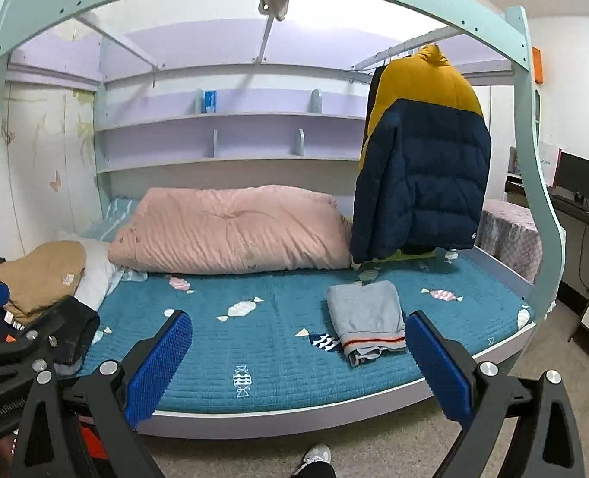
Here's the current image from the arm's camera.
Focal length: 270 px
Depth reading at pixel [155, 81], in inches? Return JSON. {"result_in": 45.7}
Which object lies further away from the lens, pixel [331, 307] or pixel [465, 379]? Return JSON. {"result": "pixel [331, 307]"}
which one is more distant pixel [100, 91] or pixel [83, 275]
Return JSON. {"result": "pixel [100, 91]"}
How far from the camera would you say pixel [210, 345] is, in inches? Return JSON. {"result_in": 26.1}
How distant is pixel [331, 307] from pixel [155, 81], in inches? Return JSON. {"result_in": 57.5}
From pixel [100, 91], how far is pixel [210, 345], in inches? Return JSON. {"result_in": 59.2}
